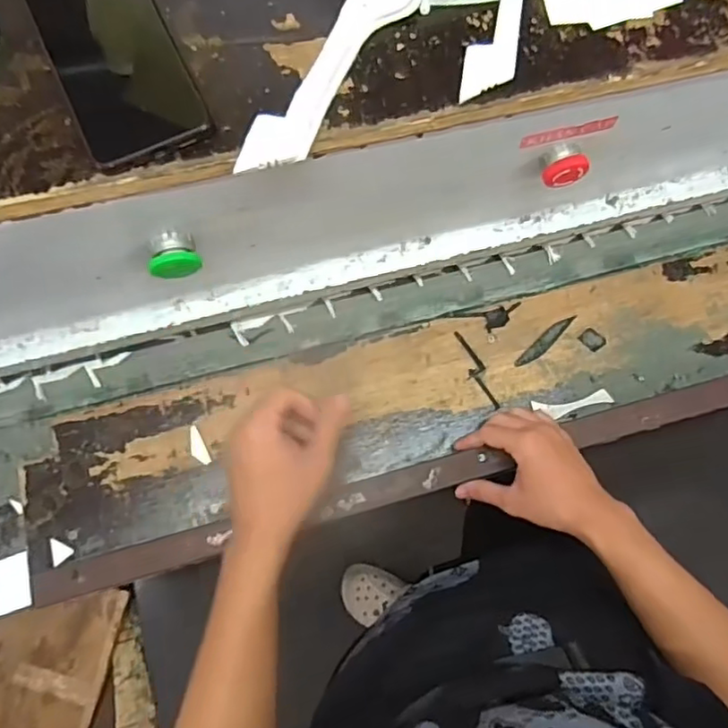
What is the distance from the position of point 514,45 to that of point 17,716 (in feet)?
6.044

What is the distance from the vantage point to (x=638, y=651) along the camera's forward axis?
45.9cm

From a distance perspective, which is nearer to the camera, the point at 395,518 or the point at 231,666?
the point at 231,666

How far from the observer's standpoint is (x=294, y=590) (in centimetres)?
144.1

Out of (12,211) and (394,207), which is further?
(394,207)

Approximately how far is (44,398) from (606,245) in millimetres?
617

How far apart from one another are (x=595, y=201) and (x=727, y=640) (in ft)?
1.350

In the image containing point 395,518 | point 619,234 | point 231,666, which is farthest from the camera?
point 395,518

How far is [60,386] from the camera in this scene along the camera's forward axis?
648mm

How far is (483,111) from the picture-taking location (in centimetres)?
39.2

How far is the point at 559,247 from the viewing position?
65.6 cm

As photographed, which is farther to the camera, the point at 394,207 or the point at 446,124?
the point at 394,207

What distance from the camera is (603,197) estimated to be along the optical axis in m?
0.599

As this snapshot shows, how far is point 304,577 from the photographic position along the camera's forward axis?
1.454 meters

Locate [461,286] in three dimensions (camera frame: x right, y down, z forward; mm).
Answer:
(110, -87, 651)

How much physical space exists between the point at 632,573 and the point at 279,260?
42.2 centimetres

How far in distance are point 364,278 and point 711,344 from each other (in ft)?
1.283

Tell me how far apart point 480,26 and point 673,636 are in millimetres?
480

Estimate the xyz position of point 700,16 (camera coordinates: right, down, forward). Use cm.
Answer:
(24.8, -25.7, 39.9)

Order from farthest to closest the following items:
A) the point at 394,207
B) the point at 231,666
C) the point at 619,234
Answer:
the point at 619,234
the point at 394,207
the point at 231,666

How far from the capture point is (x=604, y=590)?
509 millimetres

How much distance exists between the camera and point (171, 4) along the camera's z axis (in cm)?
41.5

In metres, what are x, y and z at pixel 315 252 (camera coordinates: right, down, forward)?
(-0.045, -0.114, 0.598)
